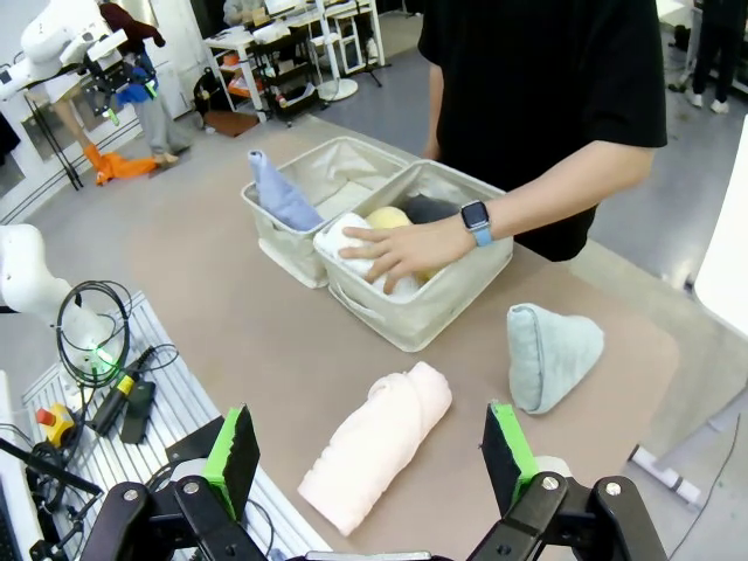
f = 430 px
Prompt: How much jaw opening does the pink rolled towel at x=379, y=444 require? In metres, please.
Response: around 0.098m

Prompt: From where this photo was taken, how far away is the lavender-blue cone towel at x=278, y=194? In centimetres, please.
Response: around 76.9cm

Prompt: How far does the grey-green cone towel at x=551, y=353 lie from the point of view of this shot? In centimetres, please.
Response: around 48.1cm

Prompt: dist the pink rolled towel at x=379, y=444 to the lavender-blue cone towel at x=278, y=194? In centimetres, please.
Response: around 49.2cm

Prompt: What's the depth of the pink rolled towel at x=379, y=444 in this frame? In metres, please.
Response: around 0.499m

